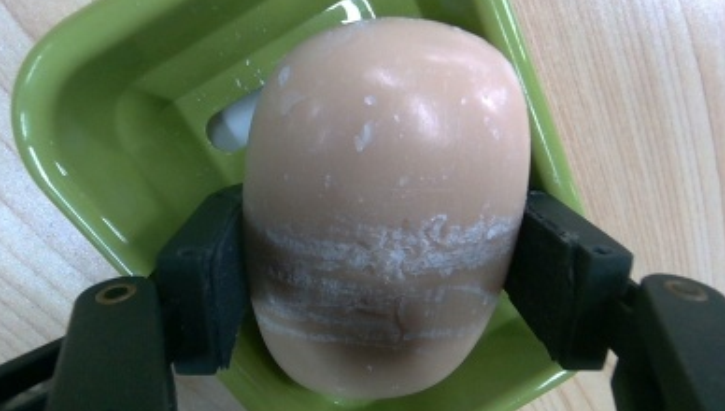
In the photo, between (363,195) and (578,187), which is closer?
(363,195)

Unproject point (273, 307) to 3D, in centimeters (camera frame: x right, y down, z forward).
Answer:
(-1.8, 2.1, 8.4)

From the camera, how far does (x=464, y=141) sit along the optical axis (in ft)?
0.234

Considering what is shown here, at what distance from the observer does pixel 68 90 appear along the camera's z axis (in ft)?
0.229

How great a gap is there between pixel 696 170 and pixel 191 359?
0.548ft

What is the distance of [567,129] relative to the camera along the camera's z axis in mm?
129

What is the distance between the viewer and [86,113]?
0.079 m

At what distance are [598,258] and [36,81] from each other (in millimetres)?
98

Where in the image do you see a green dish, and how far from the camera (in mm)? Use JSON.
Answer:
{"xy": [98, 96], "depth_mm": 81}

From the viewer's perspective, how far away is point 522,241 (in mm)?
86

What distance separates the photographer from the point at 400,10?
88 millimetres

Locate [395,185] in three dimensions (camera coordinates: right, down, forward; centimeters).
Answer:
(0.6, -0.3, 7.2)

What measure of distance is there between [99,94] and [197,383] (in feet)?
0.305

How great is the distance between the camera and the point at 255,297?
0.284 feet

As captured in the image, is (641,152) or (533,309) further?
(641,152)

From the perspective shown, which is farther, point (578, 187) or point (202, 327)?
point (578, 187)

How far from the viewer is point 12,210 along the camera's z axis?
10.3cm

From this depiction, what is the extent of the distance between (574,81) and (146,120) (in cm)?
12.2
